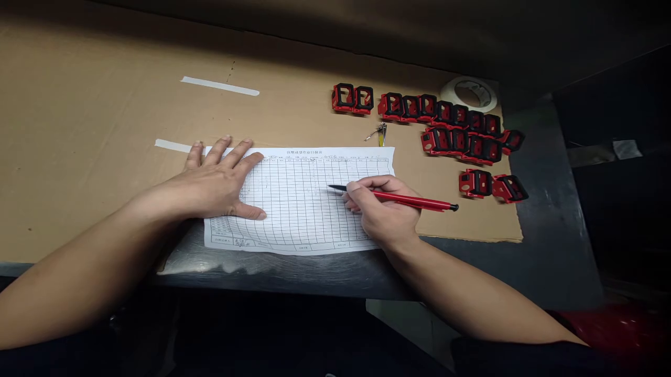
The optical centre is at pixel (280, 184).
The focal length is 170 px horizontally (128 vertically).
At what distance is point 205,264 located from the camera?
21.8cm

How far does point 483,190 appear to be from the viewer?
0.905 feet

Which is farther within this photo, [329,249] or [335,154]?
[335,154]

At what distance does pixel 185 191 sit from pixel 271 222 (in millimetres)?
127

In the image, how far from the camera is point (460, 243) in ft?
0.89

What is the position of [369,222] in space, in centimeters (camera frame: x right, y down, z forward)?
(10.0, 5.6, 18.6)

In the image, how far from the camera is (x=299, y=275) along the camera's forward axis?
0.23 meters

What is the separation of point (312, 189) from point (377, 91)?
0.935 ft

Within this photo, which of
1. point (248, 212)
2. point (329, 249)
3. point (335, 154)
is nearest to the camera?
point (248, 212)

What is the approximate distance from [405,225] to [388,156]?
0.16 meters

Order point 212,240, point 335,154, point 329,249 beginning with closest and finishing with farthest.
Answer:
point 212,240, point 329,249, point 335,154

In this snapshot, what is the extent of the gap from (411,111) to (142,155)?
0.45 metres

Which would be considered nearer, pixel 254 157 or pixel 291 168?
pixel 254 157

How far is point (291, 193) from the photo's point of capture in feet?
0.81

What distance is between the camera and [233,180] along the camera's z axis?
20.1cm

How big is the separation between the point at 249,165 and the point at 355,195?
14.2 centimetres

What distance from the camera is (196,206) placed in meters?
0.16

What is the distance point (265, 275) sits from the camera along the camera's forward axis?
0.23m

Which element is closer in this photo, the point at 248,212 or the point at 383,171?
the point at 248,212

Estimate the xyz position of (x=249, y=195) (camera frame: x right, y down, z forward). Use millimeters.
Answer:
(-44, 20, 240)

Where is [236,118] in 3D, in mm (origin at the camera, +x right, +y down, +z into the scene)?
(-72, -143, 268)

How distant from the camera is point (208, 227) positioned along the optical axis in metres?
0.17

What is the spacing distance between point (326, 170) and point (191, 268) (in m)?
0.26
